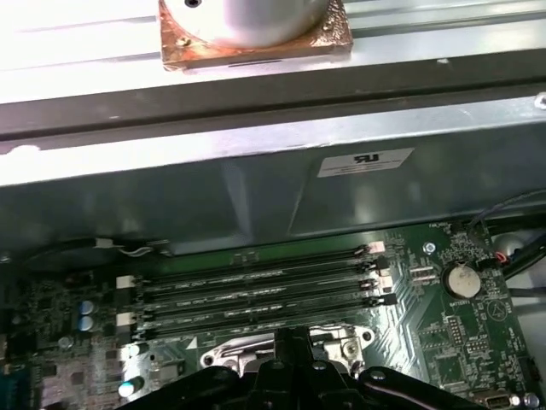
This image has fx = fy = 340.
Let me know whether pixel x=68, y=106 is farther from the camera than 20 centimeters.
No
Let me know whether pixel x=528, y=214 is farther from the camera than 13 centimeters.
Yes
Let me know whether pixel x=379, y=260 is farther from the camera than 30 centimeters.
No
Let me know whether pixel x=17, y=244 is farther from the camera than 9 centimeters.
Yes
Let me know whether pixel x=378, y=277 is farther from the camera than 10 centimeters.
Yes
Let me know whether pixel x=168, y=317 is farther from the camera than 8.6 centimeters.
Yes
